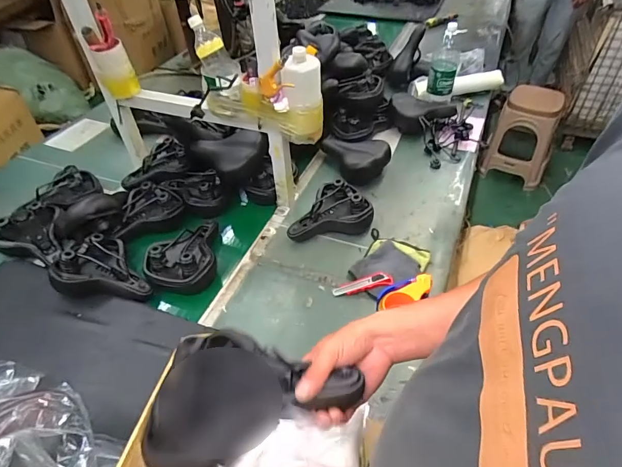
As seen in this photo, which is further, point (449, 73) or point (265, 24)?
point (449, 73)

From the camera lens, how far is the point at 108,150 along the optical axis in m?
1.490

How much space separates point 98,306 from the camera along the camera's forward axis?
99.6cm

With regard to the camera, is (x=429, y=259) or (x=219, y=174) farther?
(x=219, y=174)

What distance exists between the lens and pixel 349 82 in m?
1.391

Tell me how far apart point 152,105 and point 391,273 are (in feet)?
2.671

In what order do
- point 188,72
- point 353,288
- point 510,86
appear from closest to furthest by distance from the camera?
point 353,288 → point 188,72 → point 510,86

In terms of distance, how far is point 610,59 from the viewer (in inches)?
78.45

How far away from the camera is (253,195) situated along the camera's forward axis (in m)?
1.228

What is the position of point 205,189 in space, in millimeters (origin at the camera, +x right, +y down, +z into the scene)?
(-306, -127, 1196)

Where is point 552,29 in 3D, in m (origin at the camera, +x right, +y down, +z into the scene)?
(1.355, -1.144, 2.243)

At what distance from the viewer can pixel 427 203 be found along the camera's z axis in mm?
1197

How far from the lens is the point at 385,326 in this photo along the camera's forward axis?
1.622 feet

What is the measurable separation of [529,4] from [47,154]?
2446 millimetres

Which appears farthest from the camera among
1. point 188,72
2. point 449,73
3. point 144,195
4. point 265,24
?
point 188,72

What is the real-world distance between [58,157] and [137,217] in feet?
1.817

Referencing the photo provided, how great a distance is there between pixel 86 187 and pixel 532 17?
2.366m

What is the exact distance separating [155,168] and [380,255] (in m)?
0.785

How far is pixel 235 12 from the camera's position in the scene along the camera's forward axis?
5.311 feet

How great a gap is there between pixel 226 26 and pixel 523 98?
1.420m

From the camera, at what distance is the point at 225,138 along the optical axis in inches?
49.42

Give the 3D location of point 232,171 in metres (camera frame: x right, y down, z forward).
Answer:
(-0.228, -0.180, 1.186)

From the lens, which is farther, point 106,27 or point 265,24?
point 106,27
